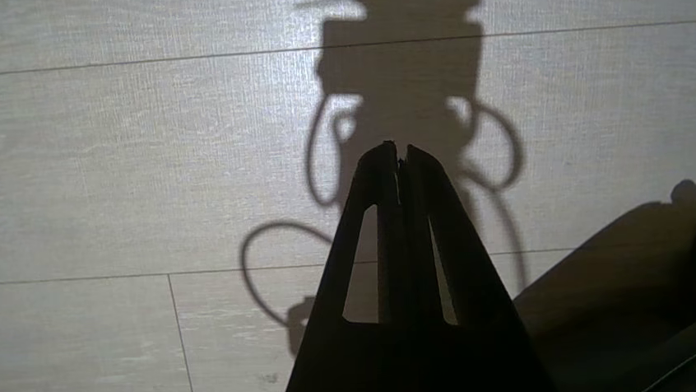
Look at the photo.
Now find how far point (439, 109) is from point (466, 189). Report lengths in cm. Digits only.
=> 7.6
Give me the depth of point (466, 189). Report lengths in cm. Digits only.
=> 47.8
How far away from the viewer does point (554, 141) sit? Report lengths in cm. Digits only.
=> 46.2
Please determine how far apart point (574, 269) and point (198, 132) are. Report lengths in cm. Digits only.
=> 36.6
From the camera, how far is point (78, 9)? Report lengths in cm. Digits only.
=> 43.3
Now find how far point (554, 141) is from point (132, 318). Report lengths in cm. Digits only.
=> 43.0
Depth estimate for point (439, 109), please. Report lengths in cm. Digits only.
=> 45.5
